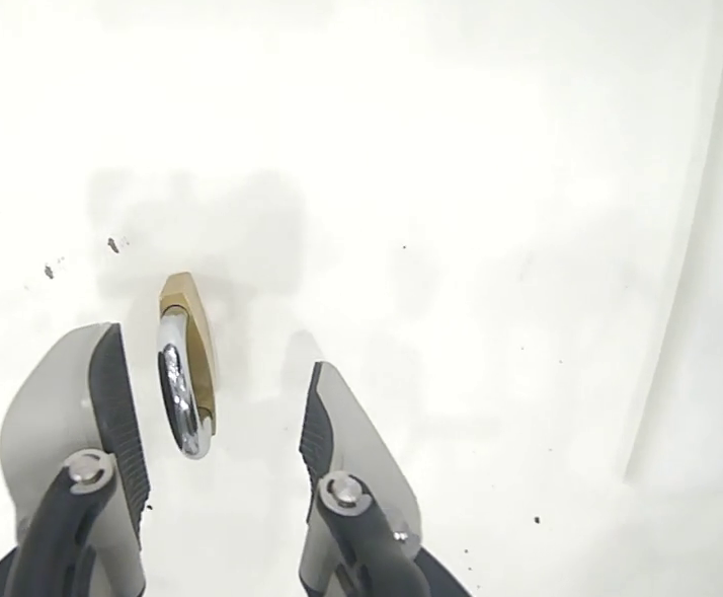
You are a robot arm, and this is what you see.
Say which is more distant from the camera: the chrome shackle located at (177, 379) or the spot at (379, 550).
a. the spot at (379, 550)
b. the chrome shackle located at (177, 379)
b. the chrome shackle located at (177, 379)
The spot at (330, 71) vs the spot at (409, 328), which is nearer the lens?
a. the spot at (409, 328)
b. the spot at (330, 71)
b. the spot at (330, 71)
Of the two, the spot at (656, 523) and the spot at (700, 143), which is closest to the camera?
a. the spot at (700, 143)
b. the spot at (656, 523)
a. the spot at (700, 143)
Can you tell how far the spot at (232, 401) is from the camera?
a. 9.2 centimetres
b. 17.4 centimetres
b. 17.4 centimetres
